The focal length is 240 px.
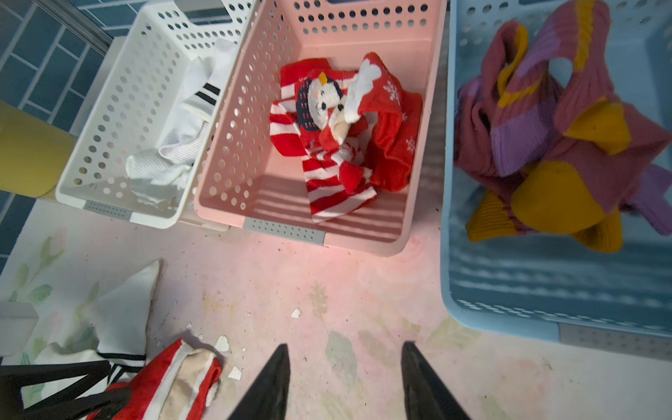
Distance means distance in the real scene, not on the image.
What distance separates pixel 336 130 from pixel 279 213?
0.13m

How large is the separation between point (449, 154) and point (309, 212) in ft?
0.55

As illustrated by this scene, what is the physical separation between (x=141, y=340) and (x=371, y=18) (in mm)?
498

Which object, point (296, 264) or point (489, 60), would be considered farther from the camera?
point (296, 264)

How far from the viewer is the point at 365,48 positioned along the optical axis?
337mm

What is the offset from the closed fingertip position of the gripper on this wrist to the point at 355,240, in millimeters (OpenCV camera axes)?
(13, -33, 95)

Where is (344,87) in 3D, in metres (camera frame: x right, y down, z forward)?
(0.007, -0.135, 0.264)

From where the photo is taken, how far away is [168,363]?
0.27 meters

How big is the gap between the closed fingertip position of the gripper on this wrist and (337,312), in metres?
0.17

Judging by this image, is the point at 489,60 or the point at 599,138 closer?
the point at 599,138

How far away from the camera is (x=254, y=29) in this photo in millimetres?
278

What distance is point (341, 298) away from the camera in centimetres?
26.4

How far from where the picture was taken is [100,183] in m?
0.33

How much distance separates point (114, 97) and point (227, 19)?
0.19m

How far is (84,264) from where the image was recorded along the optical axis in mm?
374

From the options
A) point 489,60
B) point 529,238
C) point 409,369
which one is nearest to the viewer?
point 409,369

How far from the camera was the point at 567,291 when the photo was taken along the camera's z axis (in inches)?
8.49

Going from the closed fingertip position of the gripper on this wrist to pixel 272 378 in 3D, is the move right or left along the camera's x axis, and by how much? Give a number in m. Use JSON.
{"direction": "left", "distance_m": 0.021}

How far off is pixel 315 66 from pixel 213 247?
26.7 centimetres

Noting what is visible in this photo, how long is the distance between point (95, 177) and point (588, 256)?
0.58 metres

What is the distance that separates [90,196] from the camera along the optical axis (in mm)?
318

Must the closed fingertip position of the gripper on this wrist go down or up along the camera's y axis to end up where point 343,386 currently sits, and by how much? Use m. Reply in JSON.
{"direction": "down", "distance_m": 0.111}

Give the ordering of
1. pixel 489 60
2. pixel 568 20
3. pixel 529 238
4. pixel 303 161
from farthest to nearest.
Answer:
pixel 303 161
pixel 529 238
pixel 489 60
pixel 568 20

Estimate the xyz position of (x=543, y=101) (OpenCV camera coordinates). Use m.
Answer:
(0.170, -0.090, 0.195)

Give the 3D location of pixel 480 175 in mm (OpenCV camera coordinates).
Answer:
(140, -38, 232)

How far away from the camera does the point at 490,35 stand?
26.7 centimetres

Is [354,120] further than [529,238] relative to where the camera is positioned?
No
